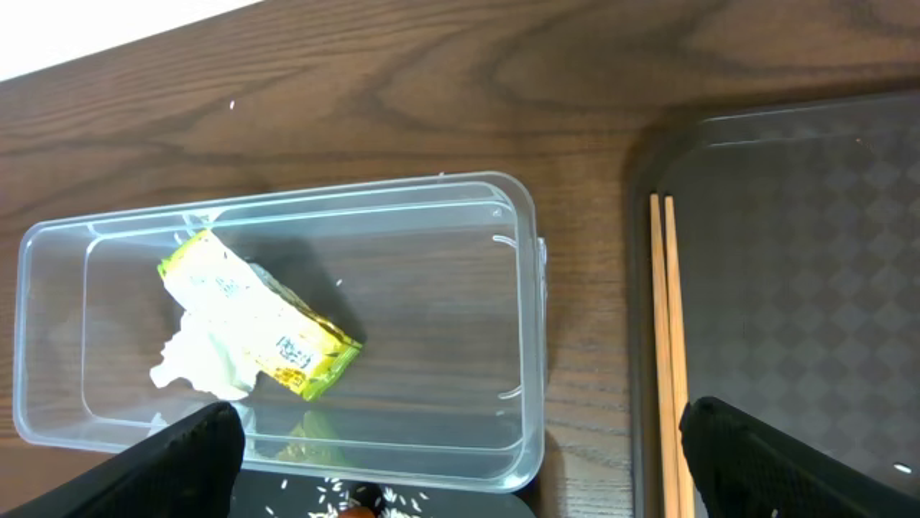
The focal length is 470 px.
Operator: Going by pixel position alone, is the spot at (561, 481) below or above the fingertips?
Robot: The spot at (561, 481) appears below the fingertips in the photo.
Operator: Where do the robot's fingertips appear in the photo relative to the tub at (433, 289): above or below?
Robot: The robot's fingertips appear below the tub at (433, 289) in the photo.
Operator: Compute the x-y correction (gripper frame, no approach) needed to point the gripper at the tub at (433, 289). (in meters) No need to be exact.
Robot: In the tool frame, pointing the fingers straight at the tub at (433, 289) calls for a shift of 0.02 m to the left and 0.08 m down.
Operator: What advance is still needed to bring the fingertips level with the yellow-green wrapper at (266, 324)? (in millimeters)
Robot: 176 mm or so.
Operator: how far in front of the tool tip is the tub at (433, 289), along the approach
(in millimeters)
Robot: That'd be 195 mm.
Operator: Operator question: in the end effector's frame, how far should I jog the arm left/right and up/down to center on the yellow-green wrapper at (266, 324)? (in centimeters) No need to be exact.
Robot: Shift 12 cm to the left and 9 cm down.
